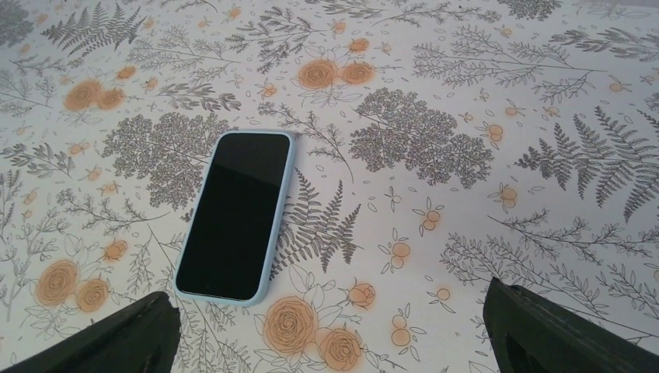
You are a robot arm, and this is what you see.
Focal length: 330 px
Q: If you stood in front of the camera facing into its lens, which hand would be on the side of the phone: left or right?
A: right
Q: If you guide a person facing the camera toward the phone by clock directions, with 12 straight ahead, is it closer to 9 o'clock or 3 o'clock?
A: 3 o'clock
